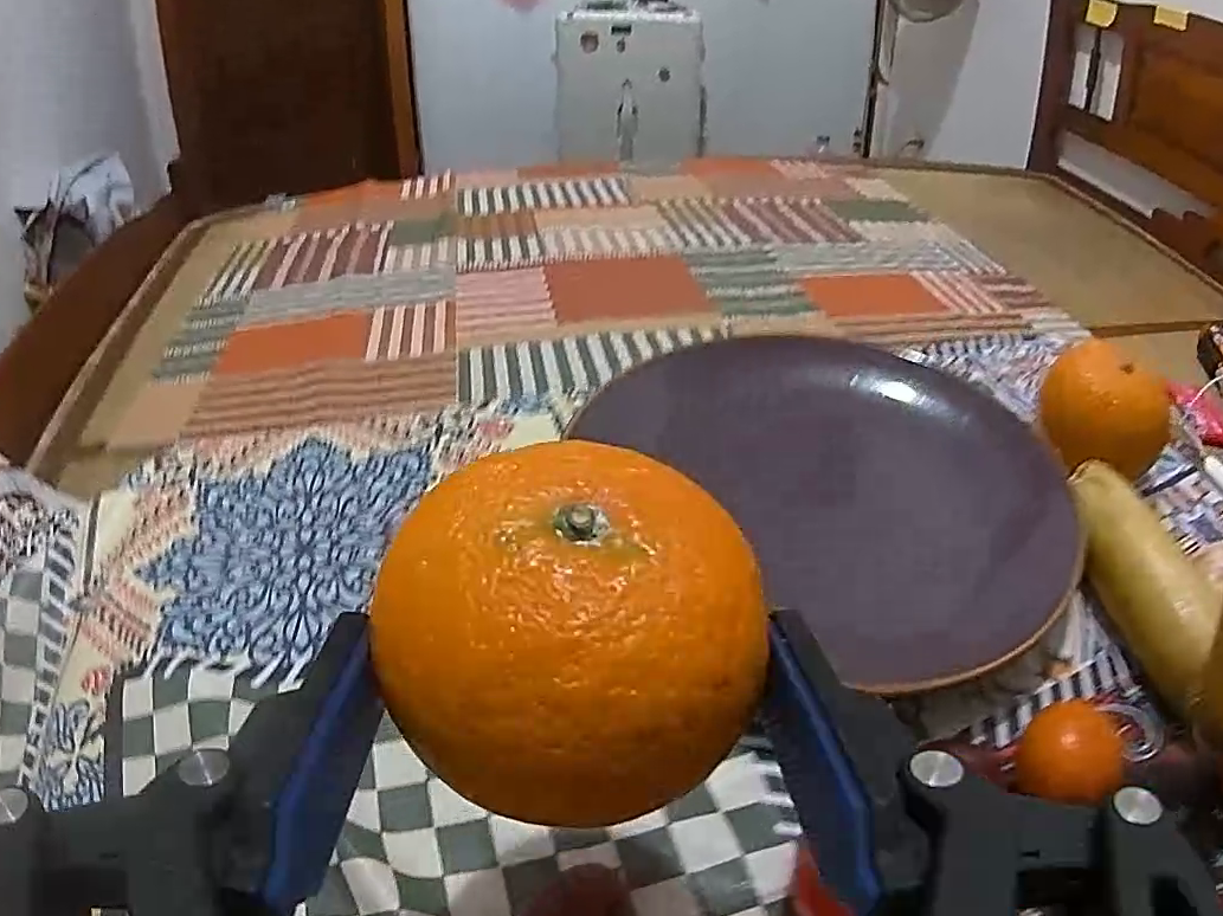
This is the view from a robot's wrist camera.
(1) Suppose the image were accidentally flipped left-to-right. On which side of centre would the dark purple plate near column 903, row 511 then be, left or right?
a) right
b) left
Solution: b
(2) Which side of the frame, right or left, holds the cloth near column 10, row 634?
a) left
b) right
Solution: a
